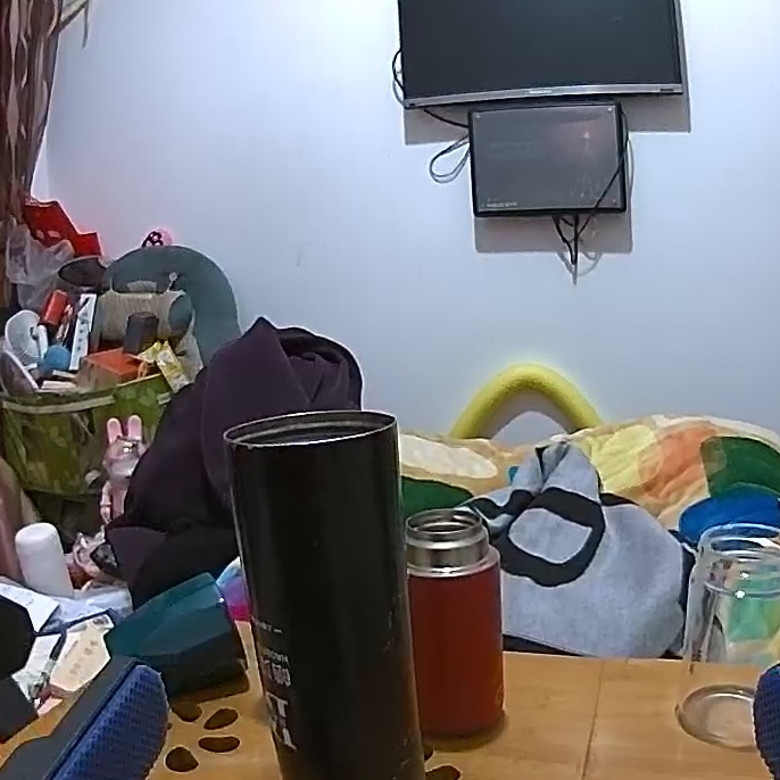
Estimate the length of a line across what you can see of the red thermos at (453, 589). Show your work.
Real span: about 13.8 cm
Endpoints: (449, 508), (462, 739)
Span in pixels = sqrt((462 - 449)^2 + (739 - 508)^2) = 231 px
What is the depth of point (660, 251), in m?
1.734
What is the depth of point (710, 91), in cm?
155.7
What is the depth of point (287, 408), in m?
1.140
